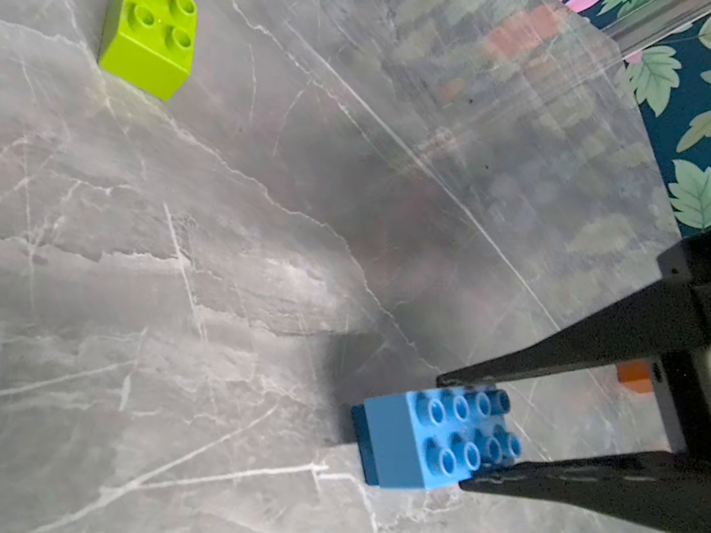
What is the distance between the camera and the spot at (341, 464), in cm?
22.4 centimeters
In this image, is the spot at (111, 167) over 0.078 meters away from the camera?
Yes
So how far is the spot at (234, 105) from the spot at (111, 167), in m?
0.077 meters
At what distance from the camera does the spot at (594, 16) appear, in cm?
73.6 centimeters
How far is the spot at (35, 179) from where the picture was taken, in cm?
15.5 centimeters
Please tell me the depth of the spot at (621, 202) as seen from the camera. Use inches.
23.6 inches
